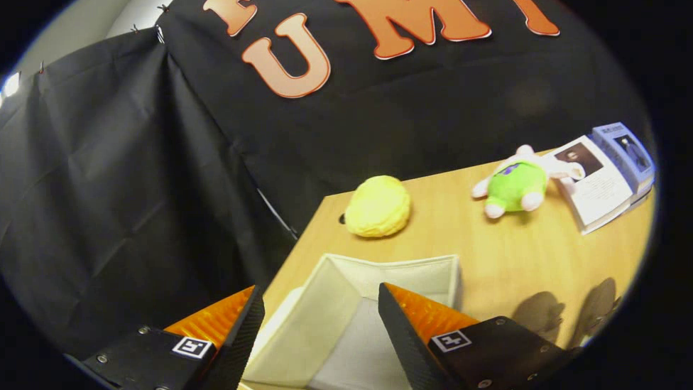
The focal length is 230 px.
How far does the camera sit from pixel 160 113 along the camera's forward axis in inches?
25.00

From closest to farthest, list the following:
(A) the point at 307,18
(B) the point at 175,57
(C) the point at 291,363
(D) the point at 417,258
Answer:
(C) the point at 291,363, (D) the point at 417,258, (A) the point at 307,18, (B) the point at 175,57

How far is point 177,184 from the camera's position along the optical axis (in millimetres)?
671

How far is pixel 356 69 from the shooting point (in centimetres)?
57.9

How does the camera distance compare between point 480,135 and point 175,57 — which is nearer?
point 480,135

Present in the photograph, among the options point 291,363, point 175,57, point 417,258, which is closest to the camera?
point 291,363

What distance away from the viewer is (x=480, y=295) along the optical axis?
0.300m

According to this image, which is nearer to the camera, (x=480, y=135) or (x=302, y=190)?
(x=480, y=135)

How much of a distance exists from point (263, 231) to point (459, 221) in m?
0.726

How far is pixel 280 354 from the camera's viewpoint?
0.707 feet

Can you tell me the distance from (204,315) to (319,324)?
237mm

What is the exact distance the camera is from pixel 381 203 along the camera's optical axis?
1.604 ft

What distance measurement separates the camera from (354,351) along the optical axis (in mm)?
287

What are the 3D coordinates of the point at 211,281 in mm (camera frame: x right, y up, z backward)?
(-476, -365, -682)

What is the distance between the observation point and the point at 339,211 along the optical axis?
700mm

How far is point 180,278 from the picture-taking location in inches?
23.45

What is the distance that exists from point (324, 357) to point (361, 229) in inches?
12.07

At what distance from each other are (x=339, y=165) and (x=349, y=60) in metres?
0.413

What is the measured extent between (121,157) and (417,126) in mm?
982

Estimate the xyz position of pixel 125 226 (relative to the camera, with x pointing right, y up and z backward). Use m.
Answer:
(-0.698, -0.124, -0.484)

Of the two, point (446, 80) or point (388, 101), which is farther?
point (388, 101)

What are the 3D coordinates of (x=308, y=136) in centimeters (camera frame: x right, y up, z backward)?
(-13.0, 23.5, -78.8)

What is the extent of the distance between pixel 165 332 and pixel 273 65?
2.695 feet
